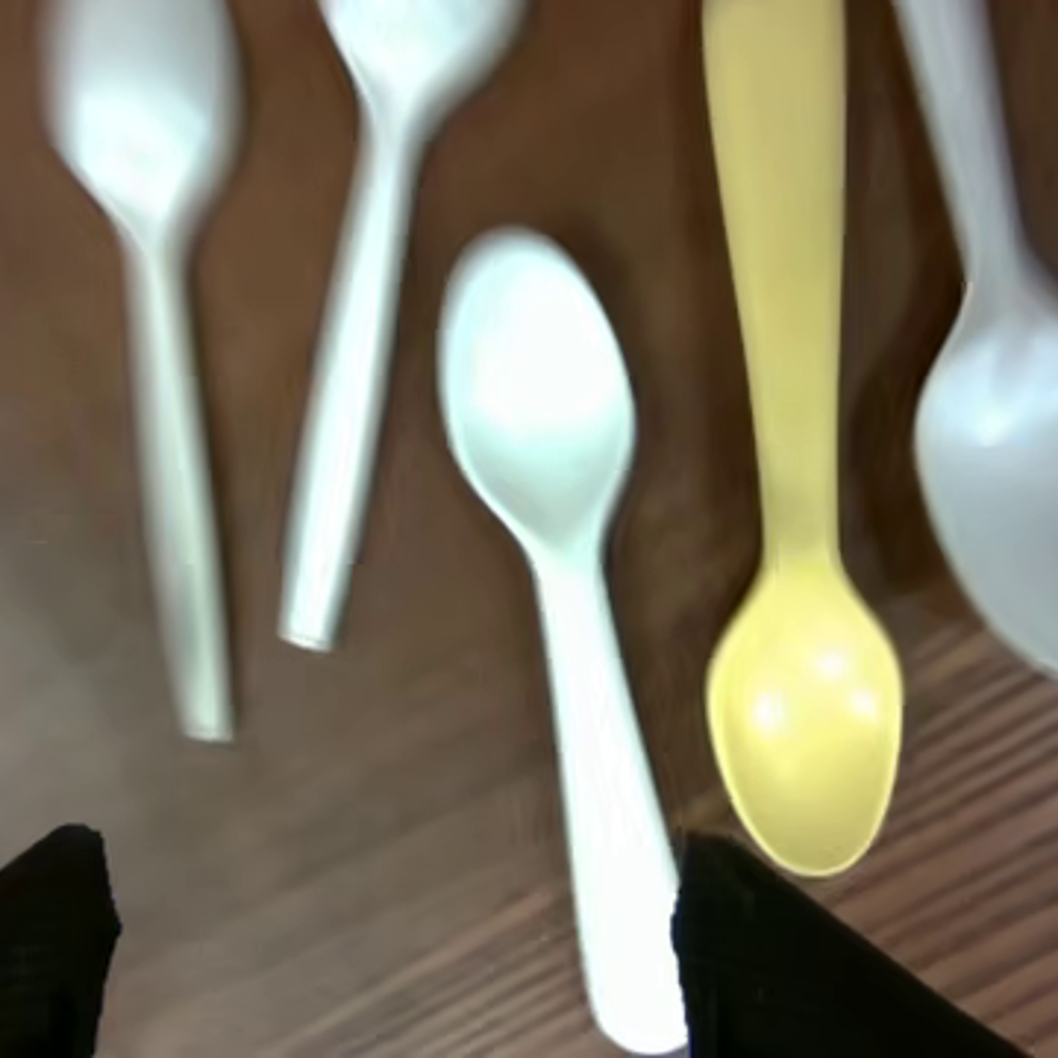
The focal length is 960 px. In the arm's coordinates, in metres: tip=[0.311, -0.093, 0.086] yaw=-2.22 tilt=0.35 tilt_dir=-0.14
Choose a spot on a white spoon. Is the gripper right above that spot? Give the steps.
White spoon: pixel (562, 559)
Going straight down, the gripper lands at: (478, 640)
Error right in the image ≈ 0.017 m
Error up in the image ≈ 0.018 m
Image right, in the arm's axes = (cos(yaw), sin(yaw)) = (cos(-2.22), sin(-2.22)) = (-0.605, -0.797)
Image up, in the arm's axes = (-sin(yaw), cos(yaw)) = (0.797, -0.605)
Move = error right · image right + error up · image up = 0.017 · (-0.605, -0.797) + 0.018 · (0.797, -0.605) = (0.004, -0.024) m
Goal = tip + move = (0.311, -0.093) + (0.004, -0.024) = (0.315, -0.117) m
Distance to move = √(0.004² + (-0.024)²) = 0.024 m
Lined up (within 0.02 m)? 0.024 ≥ 0.02, so no
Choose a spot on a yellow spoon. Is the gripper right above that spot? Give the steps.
Yellow spoon: pixel (797, 442)
Going straight down, the gripper lands at: (478, 640)
Error right in the image ≈ 0.056 m
Error up in the image ≈ 0.041 m
Image right, in the arm's axes = (cos(yaw), sin(yaw)) = (cos(-2.22), sin(-2.22)) = (-0.605, -0.797)
Image up, in the arm's axes = (-sin(yaw), cos(yaw)) = (0.797, -0.605)
Move = error right · image right + error up · image up = 0.056 · (-0.605, -0.797) + 0.041 · (0.797, -0.605) = (-0.001, -0.069) m
Goal = tip + move = (0.311, -0.093) + (-0.001, -0.069) = (0.310, -0.162) m
Distance to move = √((-0.001)² + (-0.069)²) = 0.069 m
Lined up (within 0.02 m)? 0.069 ≥ 0.02, so no
